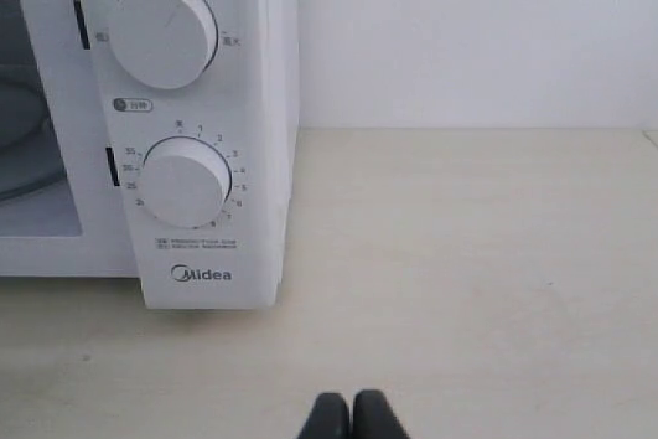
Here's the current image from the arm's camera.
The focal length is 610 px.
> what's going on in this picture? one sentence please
a white midea microwave with two round dials sits at the left on a pale surface against a white wall, with dark gripper tips poking in at the bottom.
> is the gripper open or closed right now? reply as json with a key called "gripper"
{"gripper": "closed"}
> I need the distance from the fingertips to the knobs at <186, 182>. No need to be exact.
Approx. 0.23 metres
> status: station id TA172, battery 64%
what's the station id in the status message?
it's TA172
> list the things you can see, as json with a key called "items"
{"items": ["white microwave", "two round dials", "pale countertop", "white wall", "dark gripper tips"]}
